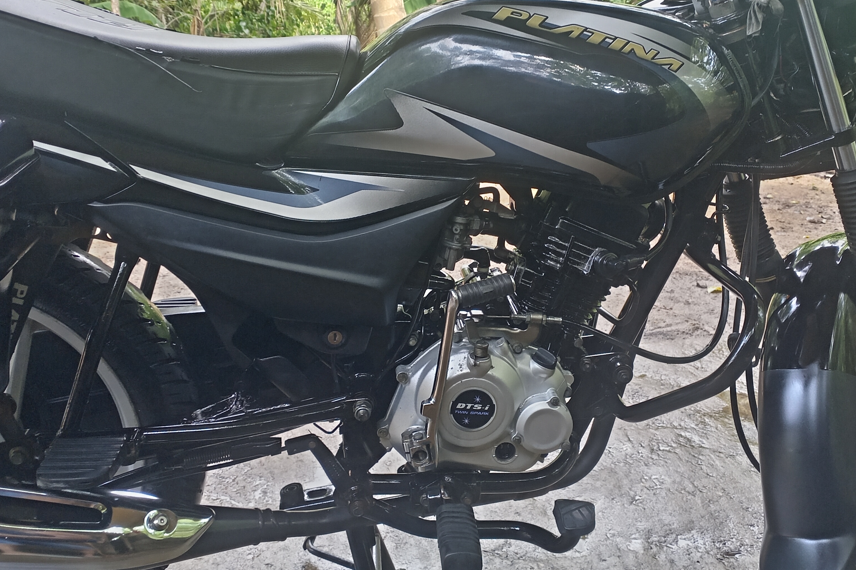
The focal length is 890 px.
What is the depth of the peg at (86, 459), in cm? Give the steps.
Endpoints: (37, 484), (124, 438)
Physical span ≈ 10.1 cm
Apparent span = √((124 - 37)² + (484 - 438)²) = 98 px
Distance = focal length · physical span / apparent span = 890 · 10.1 / 98 = 91.7 cm
